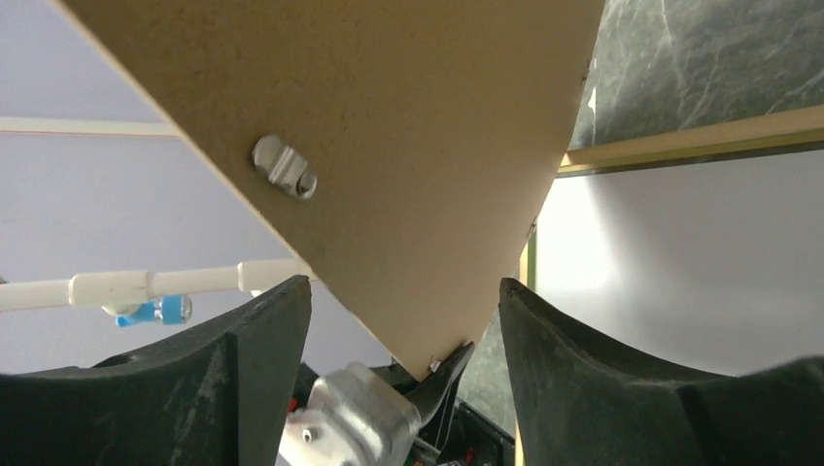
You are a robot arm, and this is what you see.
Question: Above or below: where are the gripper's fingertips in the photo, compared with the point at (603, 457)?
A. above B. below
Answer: A. above

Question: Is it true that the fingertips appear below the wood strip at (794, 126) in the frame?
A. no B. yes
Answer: B. yes

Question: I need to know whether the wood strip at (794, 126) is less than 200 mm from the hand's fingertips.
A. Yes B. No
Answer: B. No

